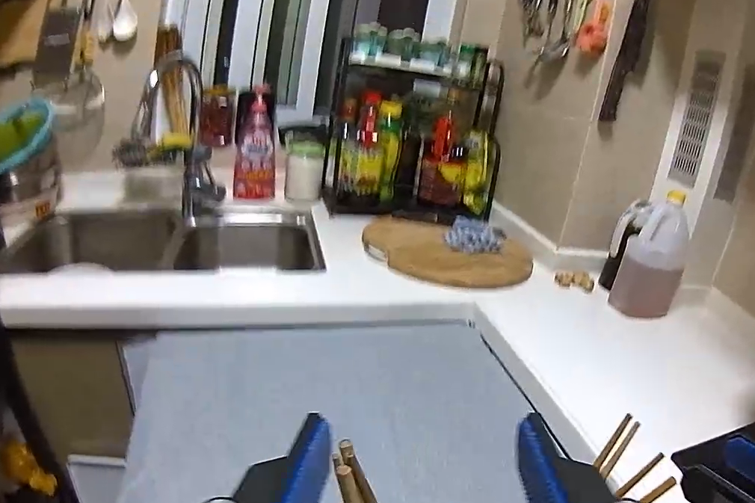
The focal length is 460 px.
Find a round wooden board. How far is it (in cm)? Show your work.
Pixel: (414, 250)
Edge pixels: (363, 239), (530, 273)
Size in pixels = √((530 − 363)² + (273 − 239)²) = 170 px
Actual size ≈ 33.7 cm
Distance = focal length × actual size ÷ size in pixels = 460 × 33.7 ÷ 170 = 91.2 cm
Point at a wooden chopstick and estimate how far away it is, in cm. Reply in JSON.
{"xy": [351, 463], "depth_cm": 19.8}
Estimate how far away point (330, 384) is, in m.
0.592
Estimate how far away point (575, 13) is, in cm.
77.4
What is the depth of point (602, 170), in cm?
85.0
